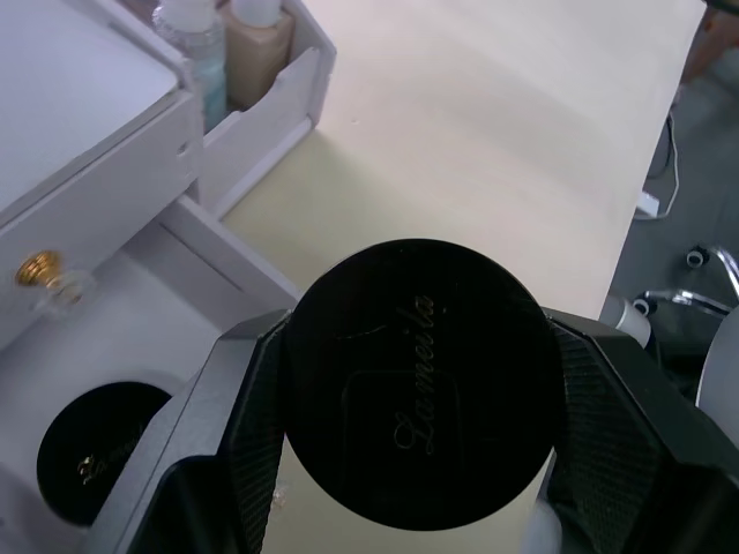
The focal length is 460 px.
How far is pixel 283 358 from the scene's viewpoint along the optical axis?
79 mm

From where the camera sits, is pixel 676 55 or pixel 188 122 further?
pixel 676 55

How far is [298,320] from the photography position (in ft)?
0.261

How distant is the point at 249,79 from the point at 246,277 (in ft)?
0.376

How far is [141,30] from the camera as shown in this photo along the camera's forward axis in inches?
5.76

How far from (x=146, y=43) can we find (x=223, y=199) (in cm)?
10.3

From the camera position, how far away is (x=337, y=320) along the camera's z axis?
3.12 inches

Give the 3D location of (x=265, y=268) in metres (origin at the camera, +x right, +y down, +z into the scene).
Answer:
(-0.044, -0.003, 0.195)

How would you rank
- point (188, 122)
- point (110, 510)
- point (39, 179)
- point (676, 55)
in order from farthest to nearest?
point (676, 55) > point (188, 122) > point (39, 179) > point (110, 510)

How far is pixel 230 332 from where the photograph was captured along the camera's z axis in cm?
7.9

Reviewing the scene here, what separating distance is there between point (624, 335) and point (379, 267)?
0.041 meters

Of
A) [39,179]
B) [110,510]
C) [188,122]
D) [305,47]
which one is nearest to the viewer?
[110,510]

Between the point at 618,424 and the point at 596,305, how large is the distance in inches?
10.82

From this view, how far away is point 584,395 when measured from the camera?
70mm

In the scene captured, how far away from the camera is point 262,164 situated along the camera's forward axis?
264 millimetres

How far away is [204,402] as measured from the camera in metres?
0.062

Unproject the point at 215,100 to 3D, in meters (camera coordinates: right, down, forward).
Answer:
(-0.075, -0.085, 0.221)

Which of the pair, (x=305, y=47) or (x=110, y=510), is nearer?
(x=110, y=510)

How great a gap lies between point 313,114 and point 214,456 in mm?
262

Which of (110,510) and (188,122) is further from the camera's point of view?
(188,122)

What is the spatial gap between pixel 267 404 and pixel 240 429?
0.012m

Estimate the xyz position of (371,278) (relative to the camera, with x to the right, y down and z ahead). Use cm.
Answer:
(0.0, 0.0, 7.9)

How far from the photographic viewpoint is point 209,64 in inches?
8.05
